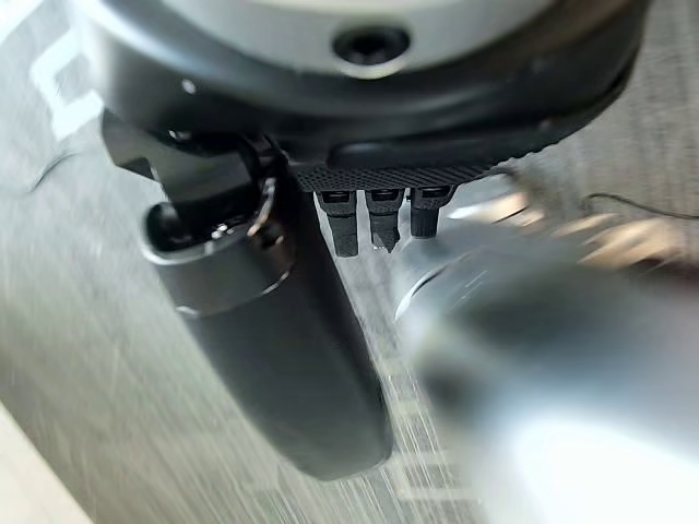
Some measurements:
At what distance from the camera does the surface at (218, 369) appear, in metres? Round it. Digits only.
0.09
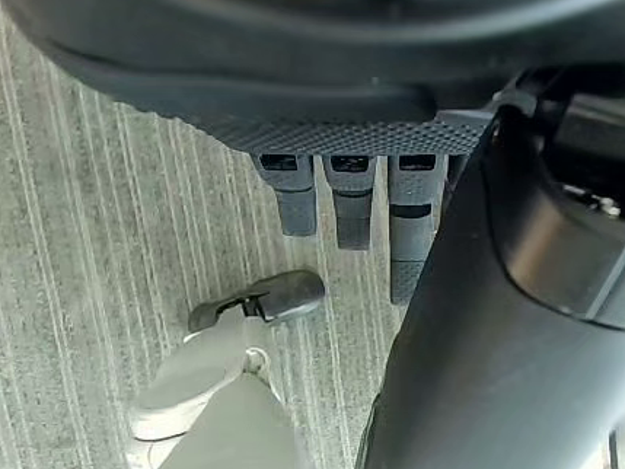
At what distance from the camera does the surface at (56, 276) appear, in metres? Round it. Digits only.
0.64
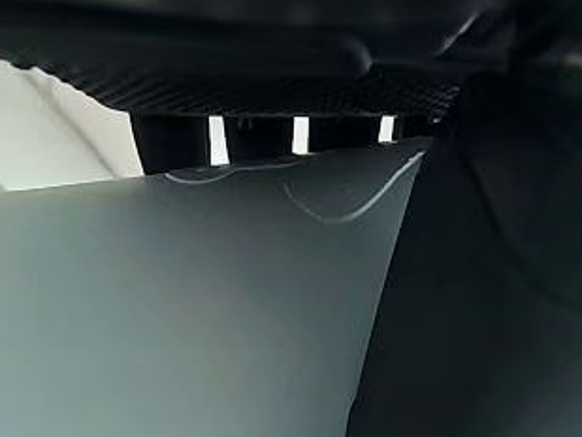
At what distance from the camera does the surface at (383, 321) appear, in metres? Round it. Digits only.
0.08
